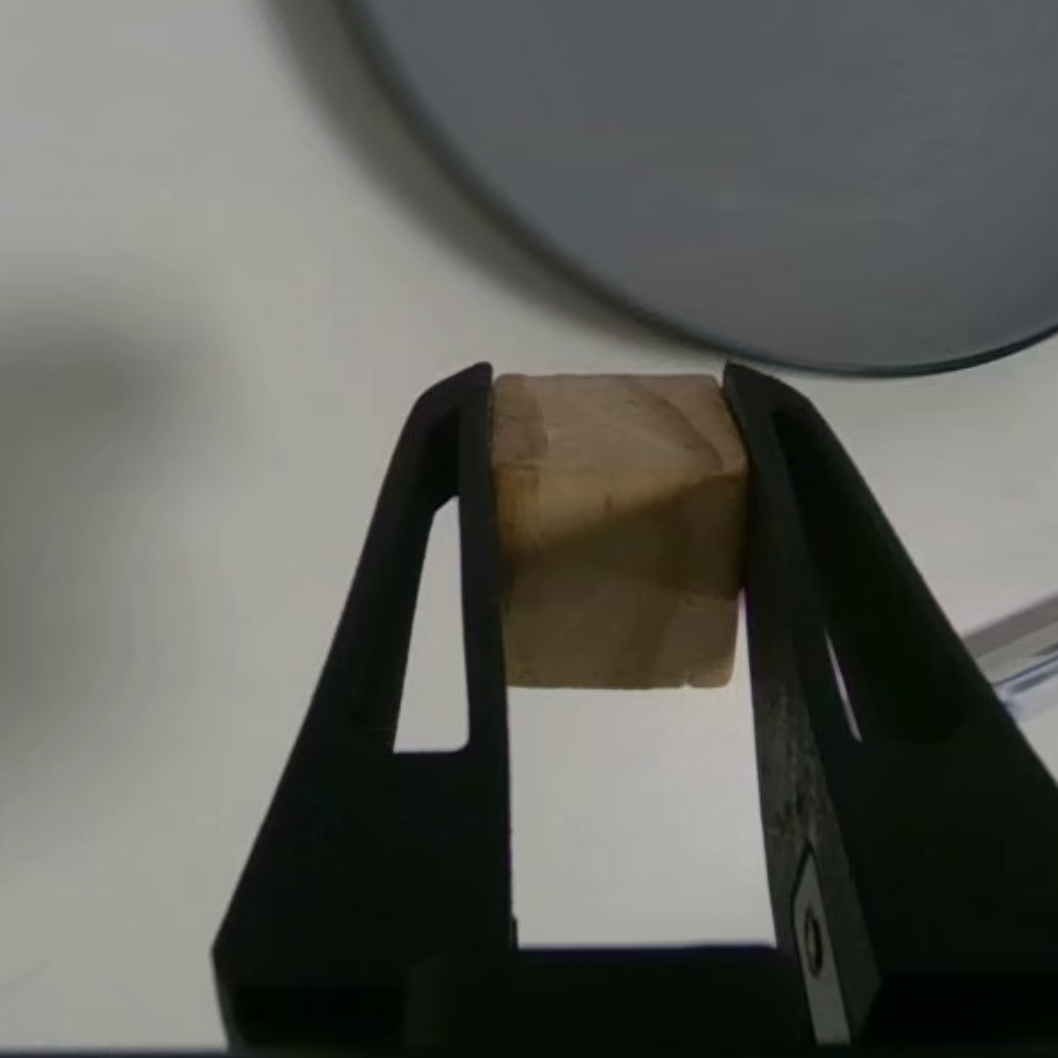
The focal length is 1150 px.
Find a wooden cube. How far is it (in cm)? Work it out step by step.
Location: (589, 560)
Edges: (619, 376), (619, 688)
Apparent span = 688 − 376 = 312 px
Actual span ≈ 3.3 cm
Depth = focal length × actual span / apparent span = 1150 × 3.3 / 312 = 12.2 cm
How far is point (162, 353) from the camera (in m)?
0.224
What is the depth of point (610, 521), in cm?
10.9
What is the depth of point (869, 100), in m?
0.260
